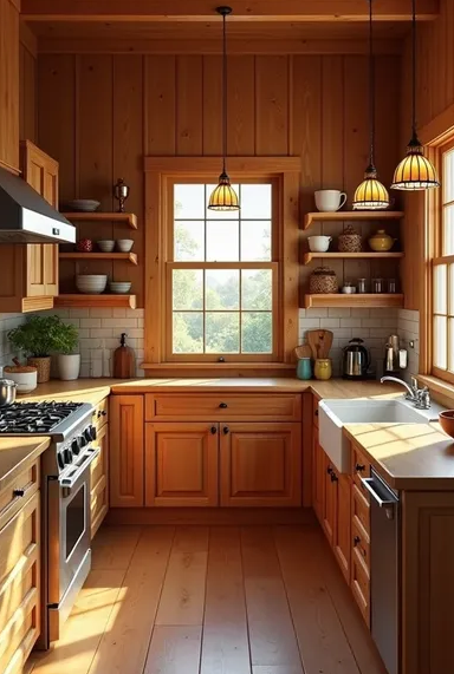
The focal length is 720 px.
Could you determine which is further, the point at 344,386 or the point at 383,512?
the point at 344,386

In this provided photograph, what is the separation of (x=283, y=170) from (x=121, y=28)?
1.46m

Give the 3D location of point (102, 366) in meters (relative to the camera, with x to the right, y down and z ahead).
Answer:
(-0.90, 0.21, 5.21)

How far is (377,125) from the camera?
5.13 meters

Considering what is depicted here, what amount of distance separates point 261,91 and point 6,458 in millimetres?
3436

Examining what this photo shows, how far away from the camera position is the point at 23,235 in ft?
12.1

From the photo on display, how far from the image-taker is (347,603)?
3567 millimetres

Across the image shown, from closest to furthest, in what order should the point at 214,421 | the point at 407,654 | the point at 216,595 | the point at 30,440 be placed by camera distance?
the point at 407,654
the point at 30,440
the point at 216,595
the point at 214,421

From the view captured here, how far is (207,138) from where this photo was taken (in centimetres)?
514

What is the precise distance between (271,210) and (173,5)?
62.9 inches

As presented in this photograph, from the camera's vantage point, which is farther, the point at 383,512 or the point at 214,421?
the point at 214,421

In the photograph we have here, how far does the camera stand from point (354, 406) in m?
4.26

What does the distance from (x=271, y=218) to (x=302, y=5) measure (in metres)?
1.51

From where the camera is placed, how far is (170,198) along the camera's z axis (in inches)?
207

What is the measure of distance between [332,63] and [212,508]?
10.6ft

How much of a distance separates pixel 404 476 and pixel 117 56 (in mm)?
3879

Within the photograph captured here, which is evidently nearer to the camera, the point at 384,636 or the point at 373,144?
the point at 384,636

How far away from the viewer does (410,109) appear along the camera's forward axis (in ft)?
15.9

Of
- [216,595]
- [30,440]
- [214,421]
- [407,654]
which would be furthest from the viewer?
[214,421]

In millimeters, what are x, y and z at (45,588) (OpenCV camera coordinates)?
(-785, 1089, 3119)

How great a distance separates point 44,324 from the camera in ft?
15.8

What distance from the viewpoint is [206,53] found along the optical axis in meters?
5.07

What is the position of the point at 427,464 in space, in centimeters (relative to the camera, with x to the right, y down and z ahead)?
(73, 47, 264)
